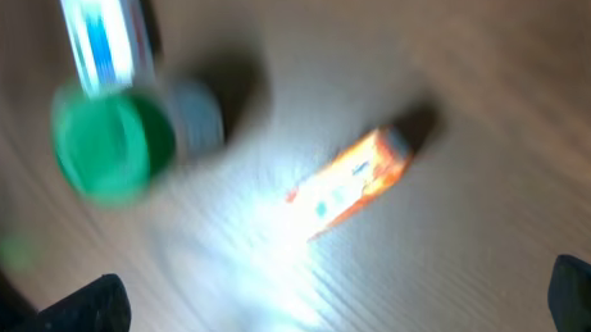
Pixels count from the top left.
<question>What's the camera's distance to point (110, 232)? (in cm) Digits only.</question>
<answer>36.7</answer>
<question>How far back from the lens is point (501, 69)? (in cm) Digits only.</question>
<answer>23.1</answer>
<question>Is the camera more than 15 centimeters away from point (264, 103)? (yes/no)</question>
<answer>yes</answer>
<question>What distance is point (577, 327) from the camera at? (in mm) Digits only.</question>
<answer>81</answer>
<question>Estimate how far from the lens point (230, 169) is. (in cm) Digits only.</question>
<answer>31.1</answer>
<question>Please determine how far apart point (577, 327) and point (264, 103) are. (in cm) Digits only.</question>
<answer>23.6</answer>
